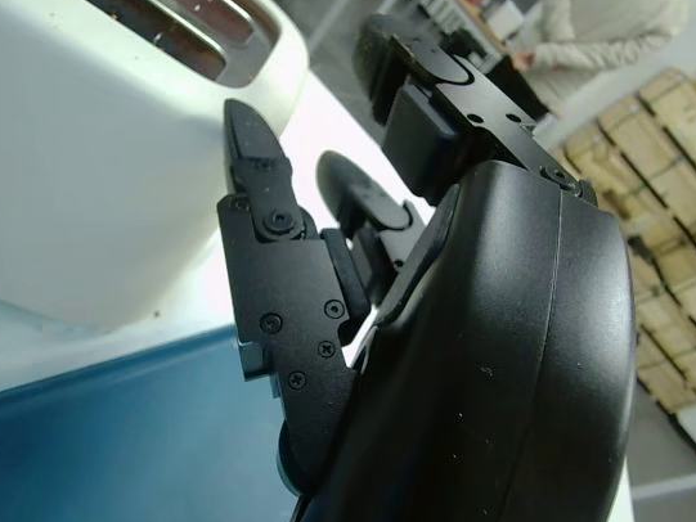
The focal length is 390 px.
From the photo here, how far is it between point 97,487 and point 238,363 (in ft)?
0.307

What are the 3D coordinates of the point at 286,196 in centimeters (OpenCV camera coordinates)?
(-1.5, -1.6, 9.3)

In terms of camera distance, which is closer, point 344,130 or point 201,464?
point 201,464

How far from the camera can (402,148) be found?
0.105 metres

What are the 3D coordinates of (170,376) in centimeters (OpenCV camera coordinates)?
(-10.0, 6.5, 22.4)

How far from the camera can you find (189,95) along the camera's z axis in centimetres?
11.7

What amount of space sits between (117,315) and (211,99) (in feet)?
0.456

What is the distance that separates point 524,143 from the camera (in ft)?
0.308

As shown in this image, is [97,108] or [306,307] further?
[97,108]

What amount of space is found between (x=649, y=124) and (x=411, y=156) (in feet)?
10.557

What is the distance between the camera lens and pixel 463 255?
0.210 ft

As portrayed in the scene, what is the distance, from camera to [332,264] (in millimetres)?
87

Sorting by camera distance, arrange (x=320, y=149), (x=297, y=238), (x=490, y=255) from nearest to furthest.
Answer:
1. (x=490, y=255)
2. (x=297, y=238)
3. (x=320, y=149)

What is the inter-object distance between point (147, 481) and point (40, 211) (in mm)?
136

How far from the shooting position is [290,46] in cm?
17.0

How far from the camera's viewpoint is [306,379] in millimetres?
71

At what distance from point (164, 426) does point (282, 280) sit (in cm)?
17.5

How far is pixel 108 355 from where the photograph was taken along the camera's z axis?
214 mm

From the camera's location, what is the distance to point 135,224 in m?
0.153

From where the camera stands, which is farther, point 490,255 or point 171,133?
point 171,133

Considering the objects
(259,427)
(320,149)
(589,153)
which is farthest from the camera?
(589,153)

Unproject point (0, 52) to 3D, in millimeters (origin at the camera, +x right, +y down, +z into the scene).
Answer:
(-91, -55, 100)

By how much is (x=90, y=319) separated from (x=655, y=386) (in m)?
3.637
